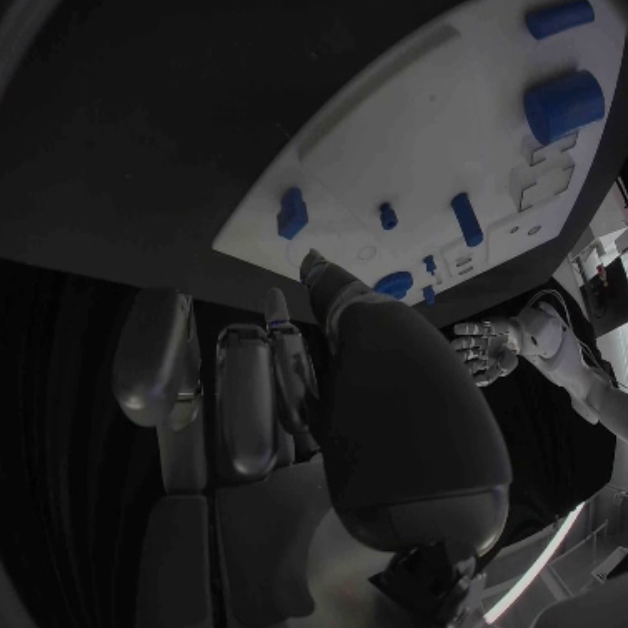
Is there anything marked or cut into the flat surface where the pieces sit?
Yes, it has outlined shapes and recesses, including some round ones and some angular ones.
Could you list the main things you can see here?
I can see a pale board with several blue pieces on it, dark gripper fingers up close, and a light-coloured robotic hand.
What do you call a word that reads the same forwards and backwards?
A word that reads the same in both directions is called a palindrome.
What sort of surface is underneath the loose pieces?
A pale, flat board
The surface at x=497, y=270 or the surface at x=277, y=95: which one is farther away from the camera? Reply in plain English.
The surface at x=497, y=270, by depth.
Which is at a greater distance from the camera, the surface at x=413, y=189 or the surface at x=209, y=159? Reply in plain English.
the surface at x=413, y=189
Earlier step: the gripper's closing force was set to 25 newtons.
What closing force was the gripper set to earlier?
25 newtons
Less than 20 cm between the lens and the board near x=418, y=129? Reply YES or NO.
YES
